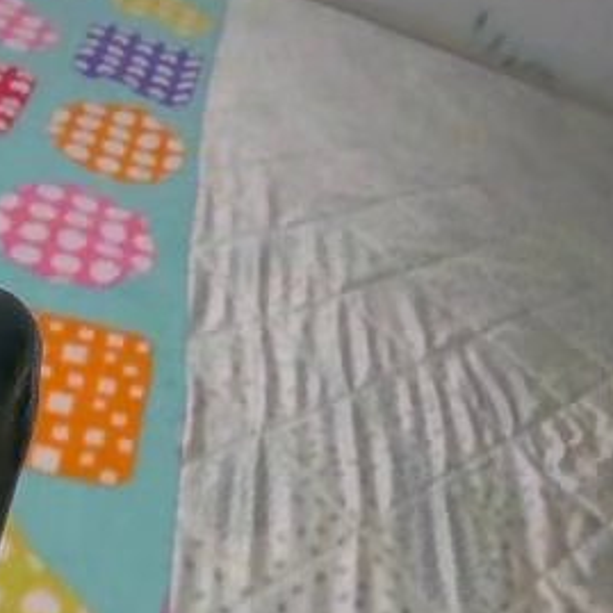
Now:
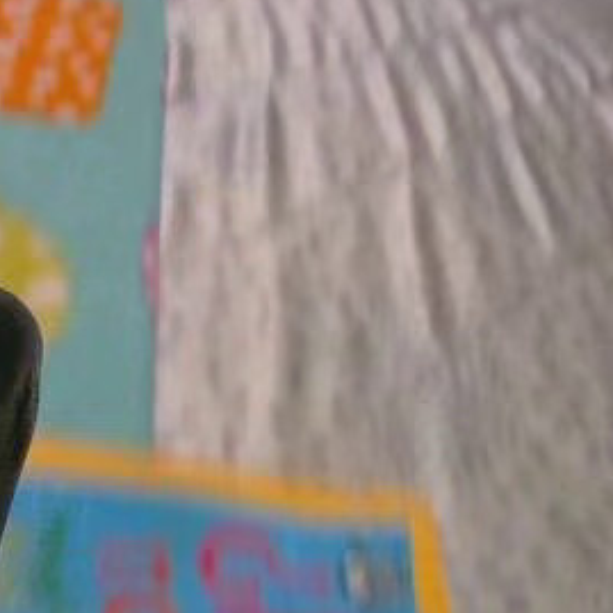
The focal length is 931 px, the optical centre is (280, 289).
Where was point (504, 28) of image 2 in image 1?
[452, 361]
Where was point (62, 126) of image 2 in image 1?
[105, 493]
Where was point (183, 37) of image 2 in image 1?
[198, 379]
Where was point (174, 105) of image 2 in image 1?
[187, 462]
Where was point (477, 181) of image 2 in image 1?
[409, 541]
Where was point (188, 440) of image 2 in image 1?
out of view
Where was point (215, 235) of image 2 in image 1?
[209, 604]
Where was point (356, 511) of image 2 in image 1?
out of view
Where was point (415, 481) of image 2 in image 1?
out of view
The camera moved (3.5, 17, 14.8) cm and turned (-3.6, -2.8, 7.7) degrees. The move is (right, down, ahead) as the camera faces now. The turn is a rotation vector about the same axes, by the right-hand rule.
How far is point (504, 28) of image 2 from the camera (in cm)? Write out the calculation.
Same point in image 1: (452, 361)
Lens distortion: small
Corrected for the turn = (452, 361) rotated by (3.6, 2.8, -7.7) degrees = (503, 276)
Disparity in y = 276 − 28 = 248 px
Pixels from centre = 276 − 289 = -13 px
Depth = (focal length × move down − pixels from centre × move ahead) ÷ disparity = (931 × 17 − (-13) × 14.8) ÷ 248 = (15827 − (-192.4)) ÷ 248 = 16019.4 ÷ 248 = 64.6 cm
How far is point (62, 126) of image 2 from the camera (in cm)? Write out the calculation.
Same point in image 1: (105, 493)
Lens distortion: small
Corrected for the turn = (105, 493) rotated by (3.6, 2.8, -7.7) degrees = (178, 449)
Disparity in y = 449 − 126 = 323 px
Pixels from centre = 449 − 289 = 160 px
Depth = (focal length × move down − pixels from centre × move ahead) ÷ disparity = (931 × 17 − 160 × 14.8) ÷ 323 = (15827 − 2368) ÷ 323 = 13459 ÷ 323 = 41.7 cm
